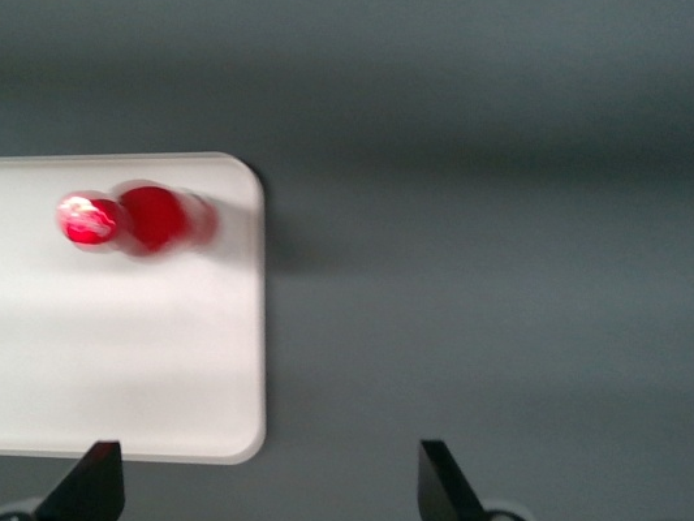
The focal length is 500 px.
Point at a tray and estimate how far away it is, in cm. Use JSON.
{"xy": [31, 344], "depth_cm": 45.3}
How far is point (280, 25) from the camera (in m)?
0.414
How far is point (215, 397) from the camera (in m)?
0.445
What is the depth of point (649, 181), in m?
0.407
